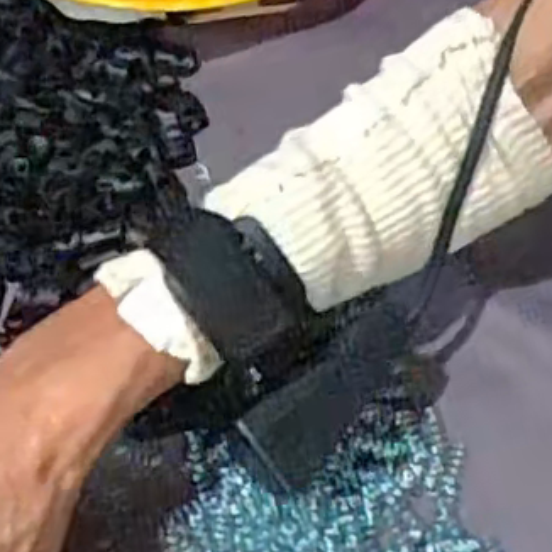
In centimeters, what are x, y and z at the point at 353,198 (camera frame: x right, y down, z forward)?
(2.5, -2.6, 31.9)

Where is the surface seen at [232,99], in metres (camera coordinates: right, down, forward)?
(-0.022, -0.090, 0.478)

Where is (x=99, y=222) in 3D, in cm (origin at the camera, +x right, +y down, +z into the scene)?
(-7.6, -2.3, 41.1)

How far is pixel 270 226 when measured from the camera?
1.025 feet

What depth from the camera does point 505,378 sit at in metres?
0.383

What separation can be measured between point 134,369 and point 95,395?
0.046 ft

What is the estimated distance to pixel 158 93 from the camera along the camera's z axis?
46.9cm

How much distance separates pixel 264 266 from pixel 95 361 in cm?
6.1

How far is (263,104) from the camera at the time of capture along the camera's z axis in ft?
1.576

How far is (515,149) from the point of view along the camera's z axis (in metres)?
0.335

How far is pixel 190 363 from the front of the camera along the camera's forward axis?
0.309 m

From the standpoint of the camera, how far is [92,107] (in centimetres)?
45.7

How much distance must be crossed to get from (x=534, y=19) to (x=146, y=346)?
0.551ft

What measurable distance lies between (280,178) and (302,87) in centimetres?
18.7

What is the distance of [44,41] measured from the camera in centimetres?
47.2

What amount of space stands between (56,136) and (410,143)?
0.620 feet

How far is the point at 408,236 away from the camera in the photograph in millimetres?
335
